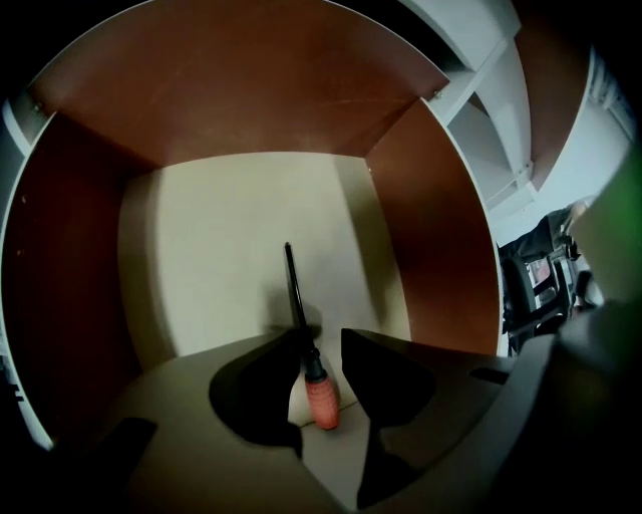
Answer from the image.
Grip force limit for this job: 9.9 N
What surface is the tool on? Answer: Pale bottom of a brown-sided drawer
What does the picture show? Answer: A black gripper reaches toward a screwdriver with a red handle lying in an open, brown-sided drawer.
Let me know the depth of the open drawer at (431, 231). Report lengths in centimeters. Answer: 10.2 centimeters
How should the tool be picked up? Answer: By its handle, not the shaft
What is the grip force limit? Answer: 9.9 N
